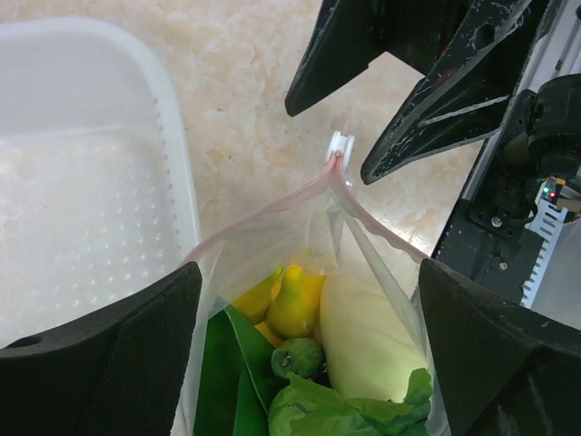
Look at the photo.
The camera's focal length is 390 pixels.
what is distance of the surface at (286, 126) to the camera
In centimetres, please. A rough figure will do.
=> I'd say 47 centimetres.
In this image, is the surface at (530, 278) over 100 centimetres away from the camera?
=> nope
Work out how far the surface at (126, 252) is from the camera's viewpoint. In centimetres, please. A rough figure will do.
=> I'd say 43 centimetres.
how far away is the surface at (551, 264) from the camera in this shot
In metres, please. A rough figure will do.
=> Maybe 0.46 metres.
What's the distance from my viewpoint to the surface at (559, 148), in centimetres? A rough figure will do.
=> 36 centimetres from the camera.
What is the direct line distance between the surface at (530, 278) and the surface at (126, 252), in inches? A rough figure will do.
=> Best guess: 18 inches.
